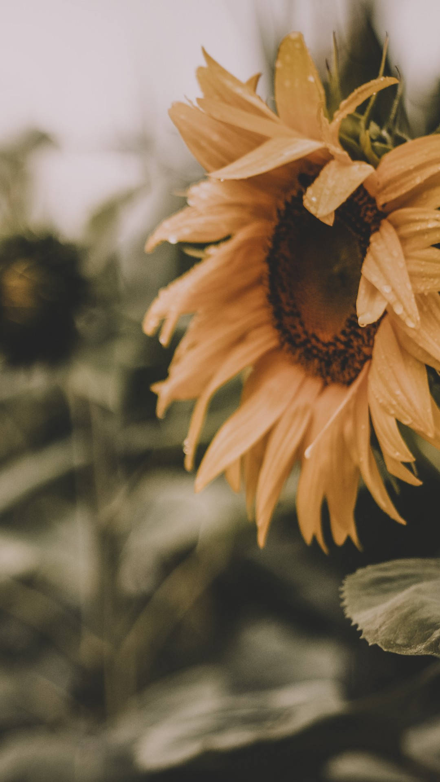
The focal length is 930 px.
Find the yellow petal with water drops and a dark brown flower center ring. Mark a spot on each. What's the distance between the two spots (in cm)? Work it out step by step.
Yellow petal with water drops: at (282, 453), depth: about 39.7 cm
Dark brown flower center ring: at (322, 285), depth: about 42.4 cm
Gap across the image: about 7.7 cm
Depth gap = 42.4 - 39.7 = 2.7 cm
Total distance = sqrt(gap across the image^2 + depth gap^2) = sqrt(7.7^2 + 2.7^2) = 8.2 cm
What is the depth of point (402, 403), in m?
0.335
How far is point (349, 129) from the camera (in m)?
0.349
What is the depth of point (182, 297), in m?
0.402
